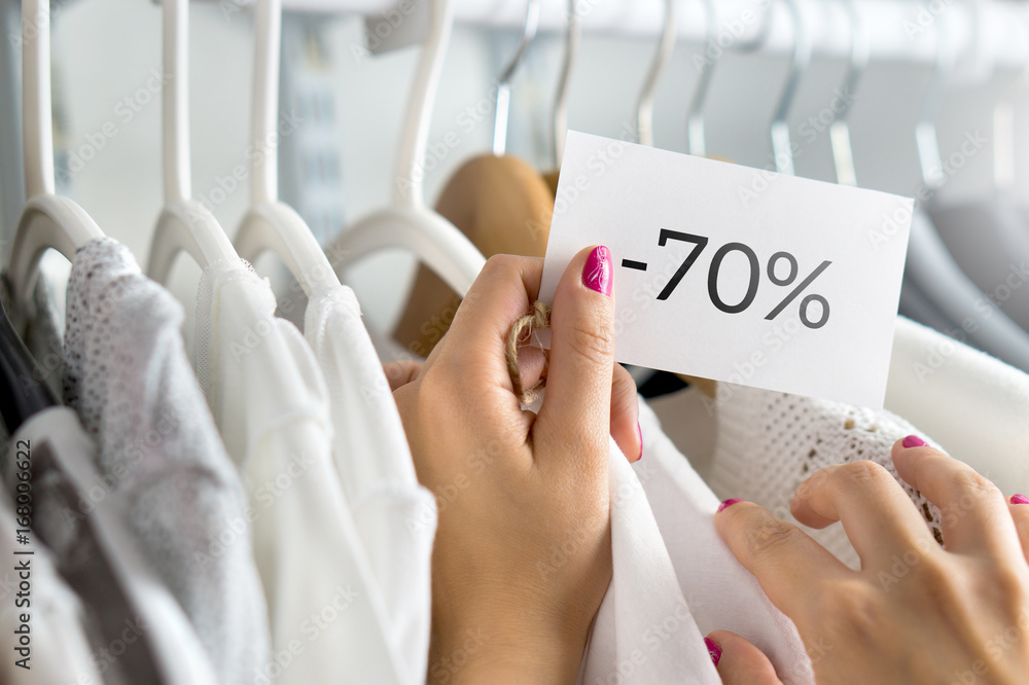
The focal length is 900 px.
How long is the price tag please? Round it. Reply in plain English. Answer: It's about 0.10 metres long.
